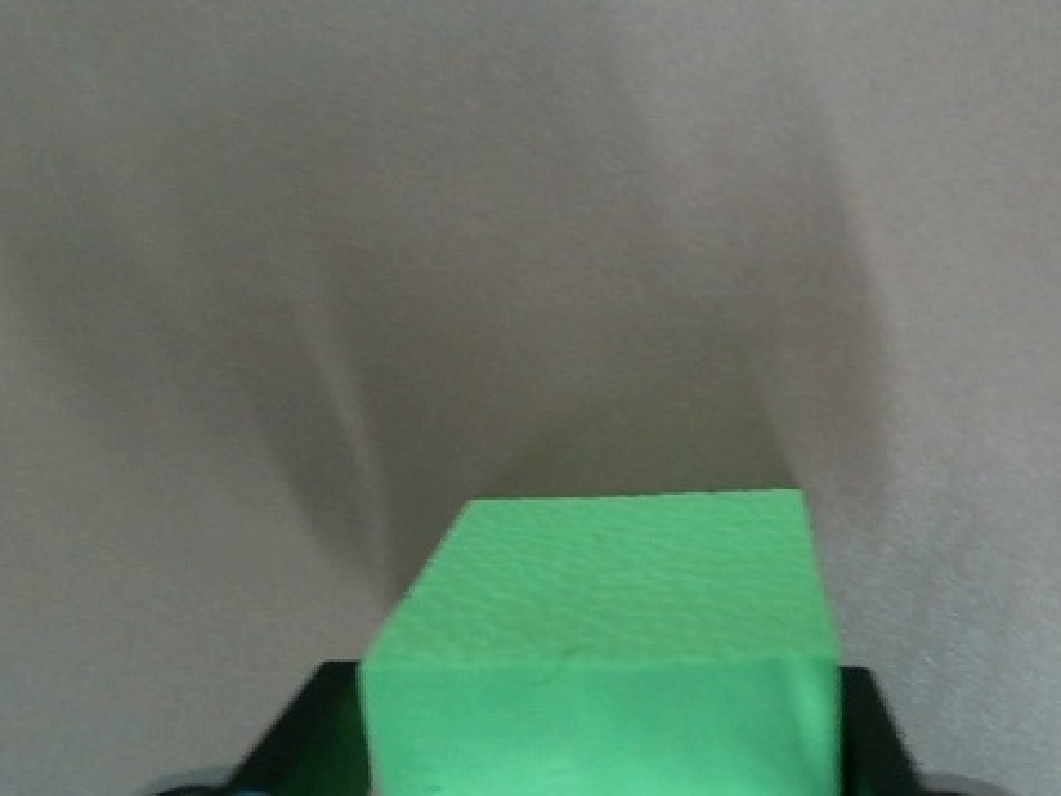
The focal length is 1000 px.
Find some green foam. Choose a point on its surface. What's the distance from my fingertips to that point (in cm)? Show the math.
Where the fingertips would meet: pixel (594, 741), depth: about 16.4 cm
Green foam: pixel (601, 686), depth: about 12.1 cm
Ahead = object depth - fingertip depth = 12.1 - 16.4 = -4.3 cm
Right of the fingertips: about 0.4 cm
Down from the fingertips: about -2.3 cm
Distance = sqrt(ahead^2 + right^2 + down^2) = sqrt((-4.3)^2 + 0.4^2 + (-2.3)^2) = 4.9 cm
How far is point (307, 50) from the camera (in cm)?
16.8
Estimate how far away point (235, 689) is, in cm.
19.3
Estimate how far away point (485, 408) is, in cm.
17.9
